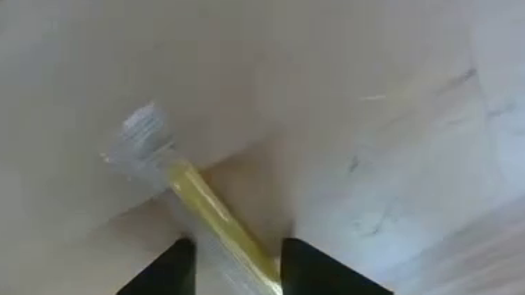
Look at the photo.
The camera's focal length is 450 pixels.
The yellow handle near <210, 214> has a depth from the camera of 0.10 m.
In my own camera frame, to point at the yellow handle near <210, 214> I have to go up.
